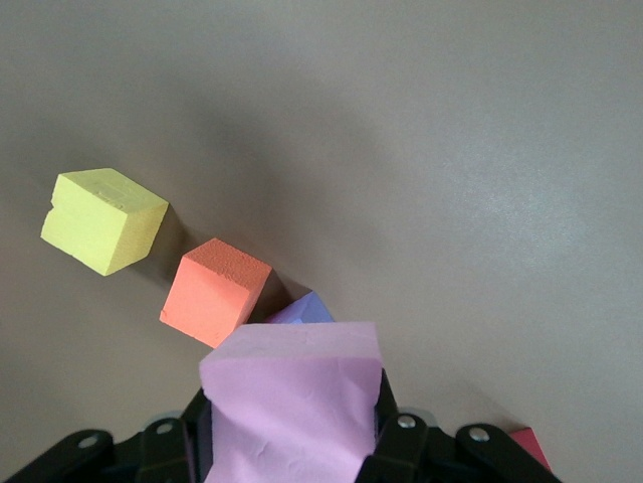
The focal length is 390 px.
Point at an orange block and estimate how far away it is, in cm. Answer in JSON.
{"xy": [214, 292], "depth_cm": 29.6}
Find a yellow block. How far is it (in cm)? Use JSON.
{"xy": [101, 219], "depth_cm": 29.6}
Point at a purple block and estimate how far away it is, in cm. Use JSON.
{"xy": [305, 308], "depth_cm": 31.5}
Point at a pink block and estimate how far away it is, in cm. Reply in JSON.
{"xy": [290, 387], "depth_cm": 12.5}
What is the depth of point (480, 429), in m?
0.106
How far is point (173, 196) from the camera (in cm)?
34.6
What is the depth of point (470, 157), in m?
0.298
